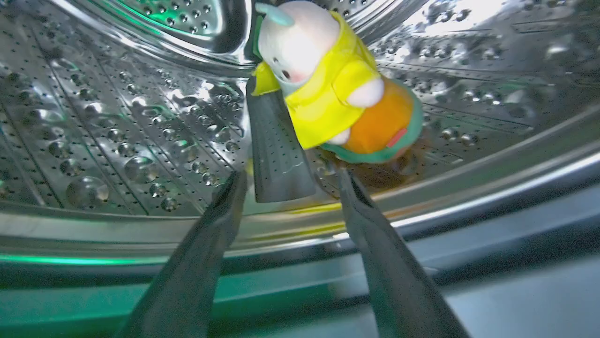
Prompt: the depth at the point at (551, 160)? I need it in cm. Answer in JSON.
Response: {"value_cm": 10.2}

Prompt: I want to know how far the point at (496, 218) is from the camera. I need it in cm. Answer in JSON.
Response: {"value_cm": 10.2}

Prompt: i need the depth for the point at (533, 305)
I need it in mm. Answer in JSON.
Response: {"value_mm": 81}

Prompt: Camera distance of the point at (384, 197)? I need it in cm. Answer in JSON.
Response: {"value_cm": 13.4}

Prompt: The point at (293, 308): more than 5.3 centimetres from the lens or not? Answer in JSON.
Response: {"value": true}

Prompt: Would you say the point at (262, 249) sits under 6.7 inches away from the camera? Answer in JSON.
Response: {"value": true}

